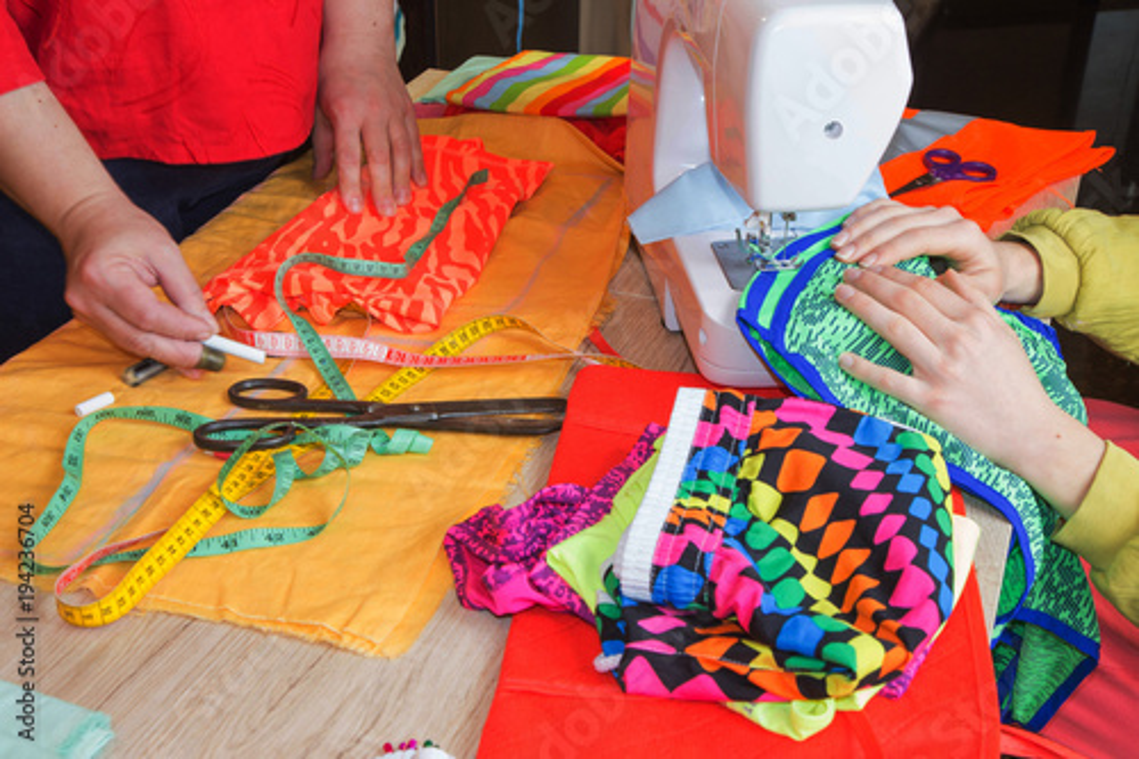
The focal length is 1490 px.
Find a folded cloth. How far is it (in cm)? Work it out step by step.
Position in the image: (1035, 559)
Opposite edges: (784, 249), (1090, 668)
Span in pixels = sqrt((1090 - 784)^2 + (668 - 249)^2) = 519 px
True span ≈ 34.3 cm
Distance from the camera = focal length * true span / span in pixels = 1490 * 34.3 / 519 = 98.5 cm
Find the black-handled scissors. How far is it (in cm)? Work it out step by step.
Position in the image: (372, 415)
Opposite edges: (194, 434), (563, 415)
Span in pixels = sqrt((563 - 194)^2 + (434 - 415)^2) = 369 px
True span ≈ 25.3 cm
Distance from the camera = focal length * true span / span in pixels = 1490 * 25.3 / 369 = 102.2 cm
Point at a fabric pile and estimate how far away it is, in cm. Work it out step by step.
Position in the image: (741, 557)
Opposite edges: (449, 557), (969, 557)
Span in pixels = 969 - 449 = 520 px
True span ≈ 29.4 cm
Distance from the camera = focal length * true span / span in pixels = 1490 * 29.4 / 520 = 84.2 cm
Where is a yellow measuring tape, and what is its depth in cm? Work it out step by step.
Position in the image: (238, 488)
Opposite edges: (60, 611), (506, 315)
Span in pixels = sqrt((506 - 60)^2 + (611 - 315)^2) = 535 px
True span ≈ 33.6 cm
Distance from the camera = focal length * true span / span in pixels = 1490 * 33.6 / 535 = 93.6 cm
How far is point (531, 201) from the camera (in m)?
1.32
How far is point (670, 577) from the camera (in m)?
0.83
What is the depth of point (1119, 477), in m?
0.95
